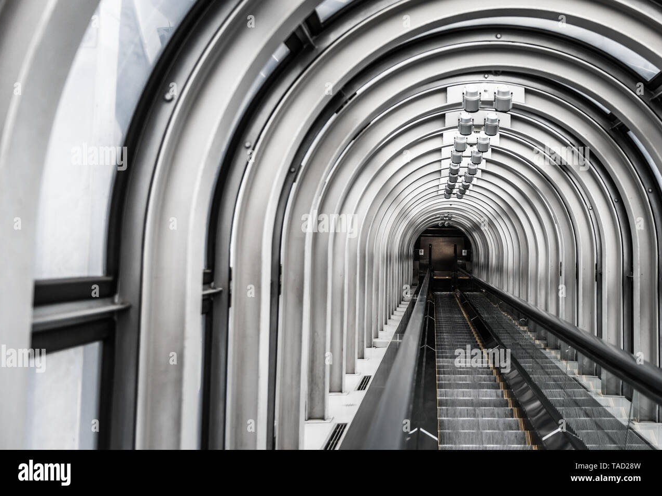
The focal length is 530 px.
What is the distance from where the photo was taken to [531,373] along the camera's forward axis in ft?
24.1

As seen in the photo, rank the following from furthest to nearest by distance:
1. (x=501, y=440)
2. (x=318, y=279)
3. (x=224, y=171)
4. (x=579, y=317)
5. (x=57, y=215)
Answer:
(x=579, y=317) > (x=318, y=279) > (x=501, y=440) > (x=224, y=171) > (x=57, y=215)

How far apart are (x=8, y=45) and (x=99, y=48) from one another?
966 millimetres

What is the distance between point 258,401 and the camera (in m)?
4.93

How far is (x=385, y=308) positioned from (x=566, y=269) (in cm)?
627

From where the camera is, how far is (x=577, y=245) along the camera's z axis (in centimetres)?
1278

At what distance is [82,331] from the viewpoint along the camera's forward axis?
2.64 m

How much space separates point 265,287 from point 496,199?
1577cm

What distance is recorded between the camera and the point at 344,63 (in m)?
5.53

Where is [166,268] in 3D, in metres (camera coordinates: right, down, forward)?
(-1.00, 0.13, 3.24)

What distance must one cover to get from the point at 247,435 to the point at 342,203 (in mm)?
6171

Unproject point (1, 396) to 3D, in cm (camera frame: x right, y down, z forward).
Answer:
(-112, 50, 180)

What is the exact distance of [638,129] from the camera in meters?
7.33

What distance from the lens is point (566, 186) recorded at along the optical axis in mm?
12525

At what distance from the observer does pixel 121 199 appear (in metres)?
3.06

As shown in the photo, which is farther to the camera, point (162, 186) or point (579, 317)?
point (579, 317)

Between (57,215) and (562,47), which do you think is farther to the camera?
(562,47)

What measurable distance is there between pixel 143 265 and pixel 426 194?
17999 millimetres

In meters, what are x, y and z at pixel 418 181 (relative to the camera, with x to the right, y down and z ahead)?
(2.76, -2.08, 16.68)

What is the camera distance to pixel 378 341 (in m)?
15.0

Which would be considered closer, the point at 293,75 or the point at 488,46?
the point at 293,75

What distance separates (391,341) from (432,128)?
19.8 ft

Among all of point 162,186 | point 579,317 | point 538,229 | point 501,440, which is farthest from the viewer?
point 538,229
